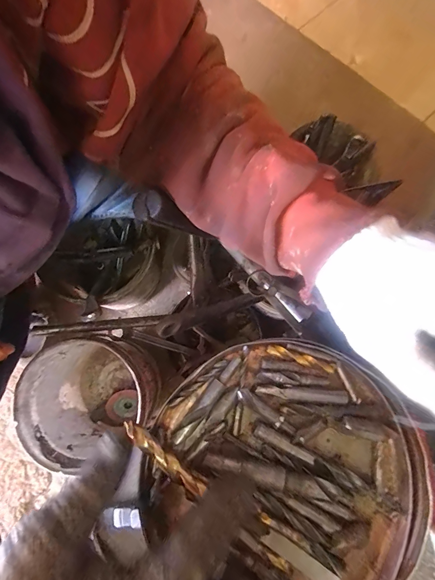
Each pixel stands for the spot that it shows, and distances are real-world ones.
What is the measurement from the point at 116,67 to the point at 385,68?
77.3cm

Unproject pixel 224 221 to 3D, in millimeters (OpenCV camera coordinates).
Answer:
(5, -55, 251)

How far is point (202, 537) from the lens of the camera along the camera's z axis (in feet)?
0.544

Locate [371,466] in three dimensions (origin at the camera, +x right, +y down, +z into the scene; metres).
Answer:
(0.125, 0.143, 0.252)

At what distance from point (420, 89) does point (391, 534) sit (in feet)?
2.747

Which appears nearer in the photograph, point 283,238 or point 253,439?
point 283,238

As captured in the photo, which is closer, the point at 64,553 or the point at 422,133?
the point at 64,553

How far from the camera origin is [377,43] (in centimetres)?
72.9

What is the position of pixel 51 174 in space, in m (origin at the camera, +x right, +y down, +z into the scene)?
(-0.127, -0.089, 0.238)

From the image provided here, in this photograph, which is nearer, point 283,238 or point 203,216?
point 283,238

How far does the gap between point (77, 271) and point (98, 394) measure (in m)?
0.259

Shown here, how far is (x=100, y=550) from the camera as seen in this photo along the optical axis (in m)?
0.162

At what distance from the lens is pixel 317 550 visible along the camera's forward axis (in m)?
0.229

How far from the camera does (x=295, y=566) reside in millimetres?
225

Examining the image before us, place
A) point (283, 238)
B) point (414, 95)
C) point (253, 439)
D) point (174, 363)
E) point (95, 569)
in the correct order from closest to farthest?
1. point (95, 569)
2. point (283, 238)
3. point (253, 439)
4. point (174, 363)
5. point (414, 95)

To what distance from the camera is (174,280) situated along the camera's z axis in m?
0.698

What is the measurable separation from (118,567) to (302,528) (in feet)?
0.444

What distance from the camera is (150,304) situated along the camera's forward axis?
684 mm

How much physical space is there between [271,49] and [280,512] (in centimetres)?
99.0

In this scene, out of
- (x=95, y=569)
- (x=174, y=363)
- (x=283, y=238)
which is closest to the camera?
(x=95, y=569)

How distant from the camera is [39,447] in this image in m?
0.477

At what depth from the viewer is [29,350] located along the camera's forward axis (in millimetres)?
593

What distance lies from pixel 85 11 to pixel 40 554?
0.953ft
